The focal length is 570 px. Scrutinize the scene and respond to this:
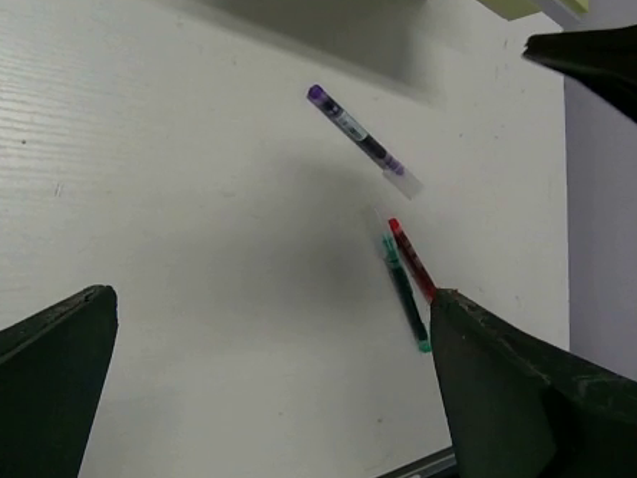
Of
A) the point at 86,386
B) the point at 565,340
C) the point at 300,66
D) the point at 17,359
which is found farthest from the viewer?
the point at 565,340

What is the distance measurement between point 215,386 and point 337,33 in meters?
0.267

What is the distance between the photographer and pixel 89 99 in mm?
280

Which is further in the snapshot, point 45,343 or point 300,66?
point 300,66

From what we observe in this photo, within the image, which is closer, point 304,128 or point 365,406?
point 304,128

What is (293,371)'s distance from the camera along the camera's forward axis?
37.8cm

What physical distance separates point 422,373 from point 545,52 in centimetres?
29.7

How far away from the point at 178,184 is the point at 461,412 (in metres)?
0.234

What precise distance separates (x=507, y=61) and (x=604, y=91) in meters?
0.362

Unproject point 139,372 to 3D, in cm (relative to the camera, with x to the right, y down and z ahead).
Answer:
(-9.6, 7.1, 29.7)

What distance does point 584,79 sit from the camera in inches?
11.10

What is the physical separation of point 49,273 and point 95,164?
0.195 feet

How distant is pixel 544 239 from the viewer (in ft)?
2.220

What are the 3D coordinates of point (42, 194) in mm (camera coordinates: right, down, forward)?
(-132, -21, 262)

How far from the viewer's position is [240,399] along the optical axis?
13.61 inches

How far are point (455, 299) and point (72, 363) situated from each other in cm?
8.7

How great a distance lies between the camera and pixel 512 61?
0.628 metres

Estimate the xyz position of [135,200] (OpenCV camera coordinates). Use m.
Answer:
(-0.098, -0.021, 0.297)

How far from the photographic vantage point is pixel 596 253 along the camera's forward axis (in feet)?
2.482

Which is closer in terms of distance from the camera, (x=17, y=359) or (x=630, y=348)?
(x=17, y=359)

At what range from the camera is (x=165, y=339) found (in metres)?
0.309

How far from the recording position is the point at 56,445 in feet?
0.364

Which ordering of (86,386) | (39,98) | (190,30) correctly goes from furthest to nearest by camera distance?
(190,30) → (39,98) → (86,386)
